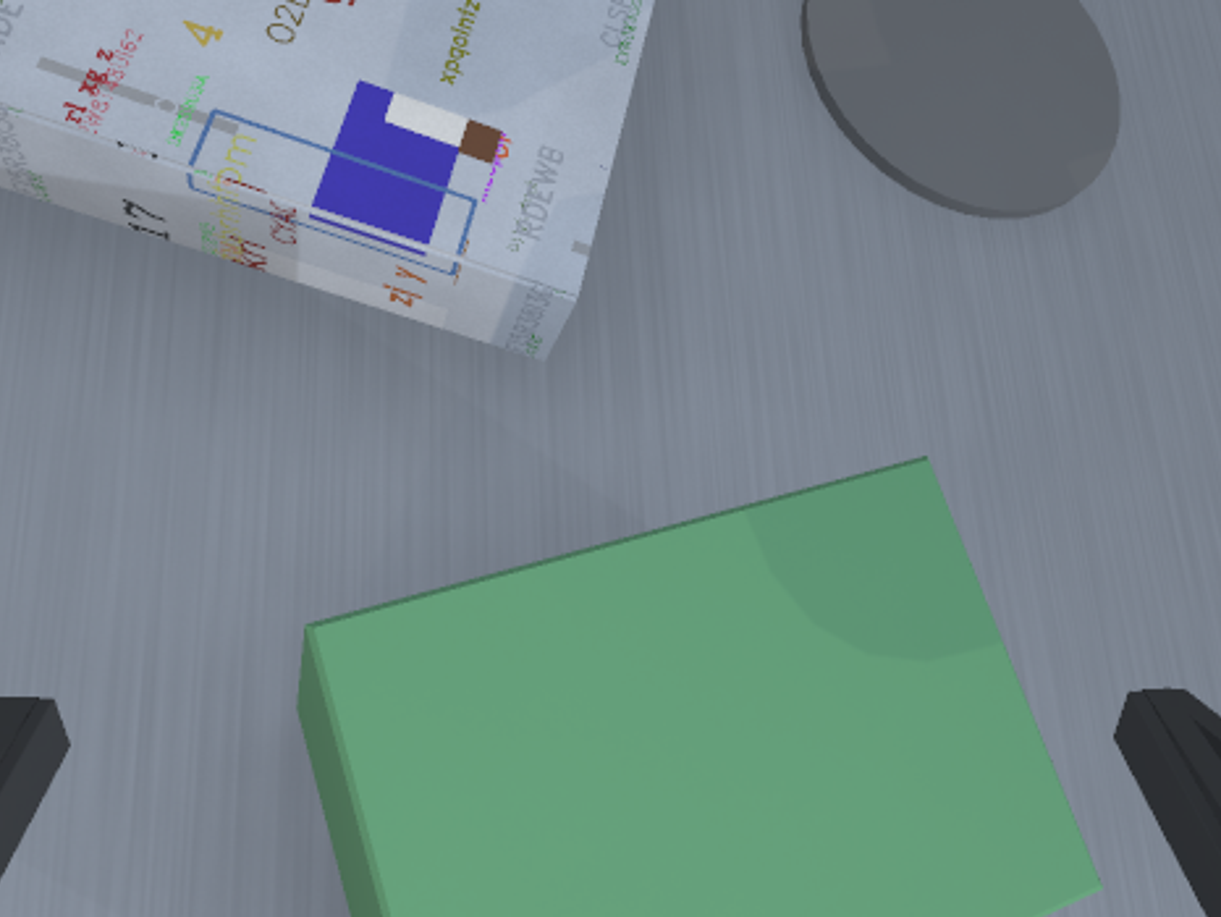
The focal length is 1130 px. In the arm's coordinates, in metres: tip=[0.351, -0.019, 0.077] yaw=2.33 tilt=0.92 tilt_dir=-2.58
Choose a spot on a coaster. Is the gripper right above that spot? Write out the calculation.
Coaster: pixel (970, 98)
Going straight down, the gripper lands at: (532, 746)
Error right in the image ≈ 0.128 m
Error up in the image ≈ 0.172 m
Image right, in the arm's axes = (cos(yaw), sin(yaw)) = (cos(2.33), sin(2.33)) = (-0.688, 0.725)
Image up, in the arm's axes = (-sin(yaw), cos(yaw)) = (-0.725, -0.688)
Move = error right × image right + error up × image up = 0.128 × (-0.688, 0.725) + 0.172 × (-0.725, -0.688) = (-0.213, -0.026) m
Goal = tip + move = (0.351, -0.019) + (-0.213, -0.026) = (0.138, -0.045) m
Length of the move = √((-0.213)² + (-0.026)²) = 0.215 m
Lined up (within 0.02 m)? 0.215 ≥ 0.02, so no
